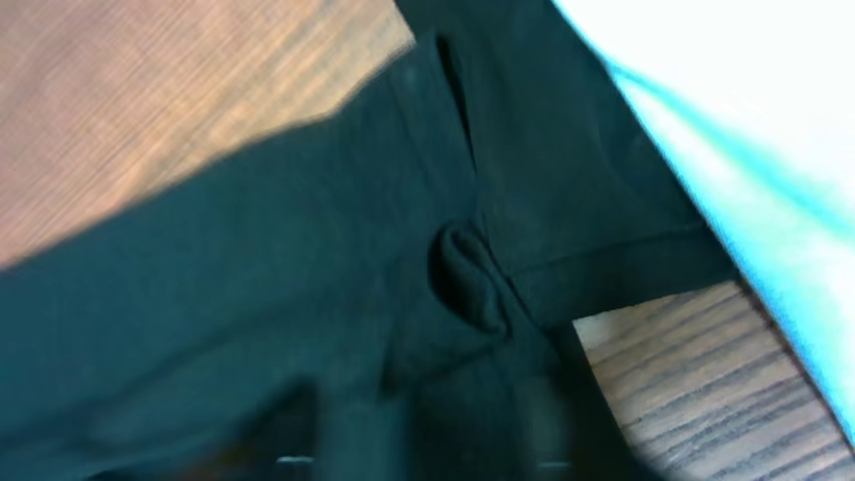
to get centred horizontally in the frame, the fabric at x=740, y=99 needs to go left.
Relative to the black garment at x=354, y=281, the fabric at x=740, y=99 is on the right in the image.
the on-screen vertical direction for getting the black garment at x=354, y=281 to the fabric at x=740, y=99 is up
